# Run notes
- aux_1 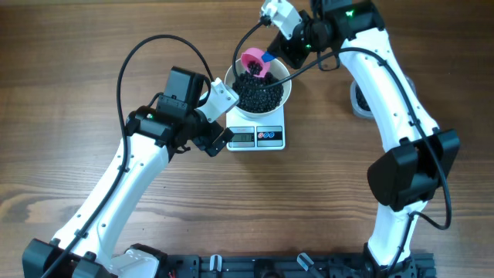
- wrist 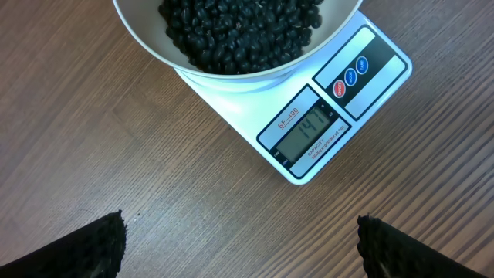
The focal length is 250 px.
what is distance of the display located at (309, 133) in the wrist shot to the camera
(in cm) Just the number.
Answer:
22.3
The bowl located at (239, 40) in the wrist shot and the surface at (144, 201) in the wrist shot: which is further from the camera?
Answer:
surface at (144, 201) in the wrist shot
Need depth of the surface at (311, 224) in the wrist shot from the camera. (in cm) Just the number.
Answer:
23.8
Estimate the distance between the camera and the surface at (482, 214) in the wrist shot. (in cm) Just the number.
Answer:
22.5
